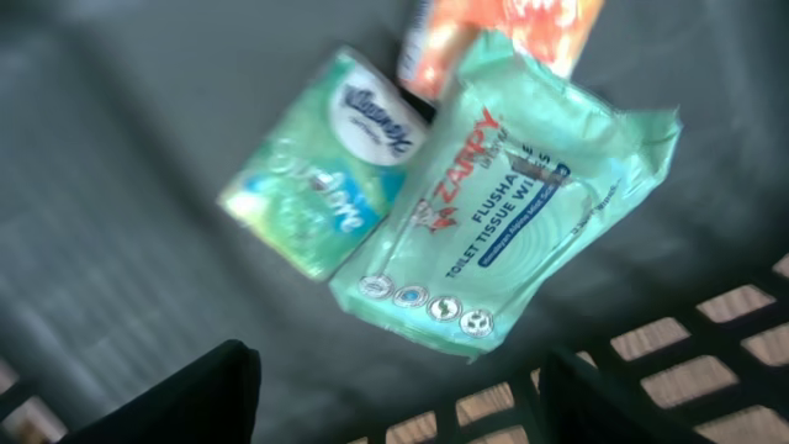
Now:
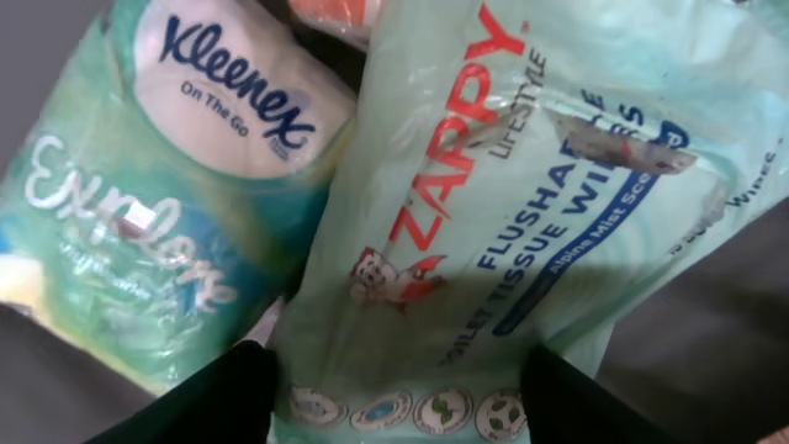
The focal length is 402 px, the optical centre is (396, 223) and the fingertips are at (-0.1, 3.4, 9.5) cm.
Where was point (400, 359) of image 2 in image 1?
[430, 261]
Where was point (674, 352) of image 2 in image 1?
[583, 292]
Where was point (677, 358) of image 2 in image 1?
[584, 296]
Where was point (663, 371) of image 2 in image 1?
[574, 303]
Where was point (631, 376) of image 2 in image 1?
[557, 305]
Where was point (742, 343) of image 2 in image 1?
[620, 290]
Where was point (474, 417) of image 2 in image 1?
[460, 318]
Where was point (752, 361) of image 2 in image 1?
[624, 302]
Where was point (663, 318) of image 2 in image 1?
[579, 271]
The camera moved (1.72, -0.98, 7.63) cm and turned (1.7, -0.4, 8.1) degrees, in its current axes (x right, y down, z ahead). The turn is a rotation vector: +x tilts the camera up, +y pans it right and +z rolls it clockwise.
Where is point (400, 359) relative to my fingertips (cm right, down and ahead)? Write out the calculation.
Match in image 1: (430, 261)
Lens distortion: small
Corrected for the turn = (430, 261) rotated by (-1.7, 0.4, -8.1) degrees = (439, 268)
Disparity in y = 268 - 359 = -91 px
Pixels from centre = 268 - 223 = 45 px
Depth = (focal length × move down - pixels from centre × move ahead) / disparity = (402 × (-0.98) - 45 × 7.63) / (-91) = (-393.96 - 343.35) / (-91) = -737.31 / (-91) = 8.1 cm
Right of the camera = (x - centre x) × depth / focal length = (400 - 396) × 8.1 / 402 = 0.1 cm
Down from the camera = (y - centre y) × depth / focal length = (359 - 223) × 8.1 / 402 = 2.7 cm
From the fingertips = (right, down, depth) - fingertips = (0.1, 2.7, 8.1) - (-0.1, 3.4, 9.5) = (0.2, -0.7, -1.4) cm
If I closed now, would that point be between the fingertips? maybe
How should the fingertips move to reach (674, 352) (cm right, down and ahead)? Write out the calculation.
Match in image 1: (583, 292)
Lens distortion: small
Corrected for the turn = (583, 292) rotated by (-1.7, 0.4, -8.1) degrees = (596, 277)
Disparity in x = 596 - 674 = -78 px
Pixels from centre = 596 - 396 = 200 px
Depth = (focal length × move right - pixels from centre × move ahead) / disparity = (402 × 1.72 - 200 × 7.63) / (-78) = (691.44 - 1526) / (-78) = -834.56 / (-78) = 10.7 cm
Right of the camera = (x - centre x) × depth / focal length = (674 - 396) × 10.7 / 402 = 7.4 cm
Down from the camera = (y - centre y) × depth / focal length = (352 - 223) × 10.7 / 402 = 3.4 cm
From the fingertips = (right, down, depth) - fingertips = (7.4, 3.4, 10.7) - (-0.1, 3.4, 9.5) = (7.5, 0.0, 1.2) cm
If I closed now, would that point be between the fingertips? no
